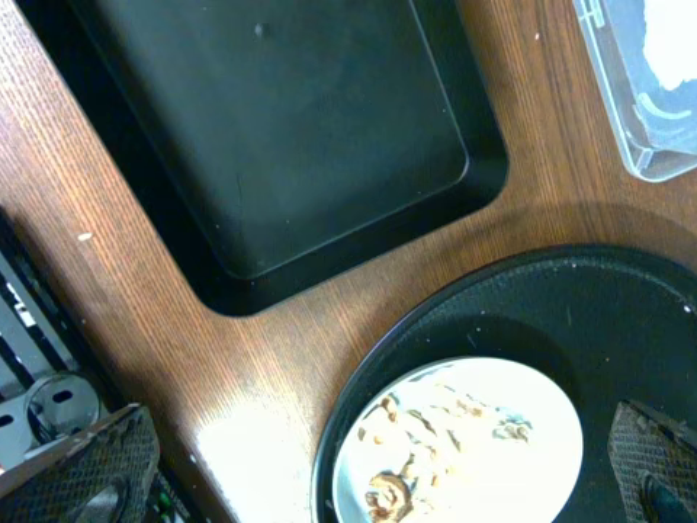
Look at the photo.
Tell me the distance from the viewpoint to the spot at pixel (561,227).
Answer: Roughly 31.2 cm from the viewpoint.
Tell me how far into the scene the spot at pixel (202,407) sits, measured from the camera.
Answer: Roughly 32.4 cm from the viewpoint.
What is the distance between the camera and the spot at pixel (140,330)?
Answer: It's 30.6 cm away.
Seen from the camera, which is farther off, the spot at pixel (452,394) or the spot at pixel (305,108)?
Answer: The spot at pixel (452,394) sits farther back.
From the camera, how far is the spot at pixel (263,199)?
Answer: It's about 29.0 cm away.
Need depth of the spot at pixel (119,342) from the camera.
Answer: 30.6 cm.
Judging from the image, how far is the spot at pixel (561,227) from the spot at pixel (140,330)?
Answer: Roughly 28.4 cm in a straight line.
